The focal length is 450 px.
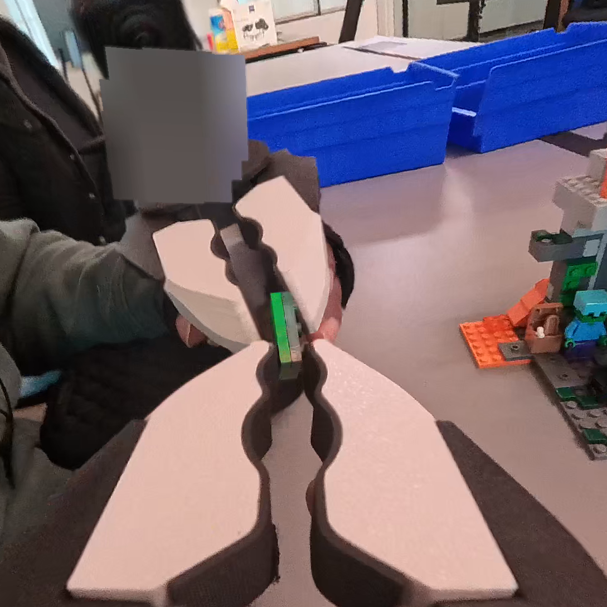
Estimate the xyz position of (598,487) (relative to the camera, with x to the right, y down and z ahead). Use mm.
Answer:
(140, 89, 204)

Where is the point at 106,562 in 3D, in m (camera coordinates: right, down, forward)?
(-0.029, 0.039, 0.061)

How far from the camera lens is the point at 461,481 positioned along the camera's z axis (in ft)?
0.25

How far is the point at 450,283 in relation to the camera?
389 mm

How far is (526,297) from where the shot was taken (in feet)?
1.03

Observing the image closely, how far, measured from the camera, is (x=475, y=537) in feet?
0.22

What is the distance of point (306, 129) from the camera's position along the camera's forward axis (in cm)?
61.4

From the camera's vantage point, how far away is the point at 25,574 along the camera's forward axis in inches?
2.30

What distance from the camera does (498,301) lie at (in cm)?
35.5

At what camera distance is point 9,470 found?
0.815 feet

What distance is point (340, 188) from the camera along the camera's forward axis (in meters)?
0.65

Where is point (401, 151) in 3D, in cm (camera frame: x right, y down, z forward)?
(13.1, -19.3, 64.7)
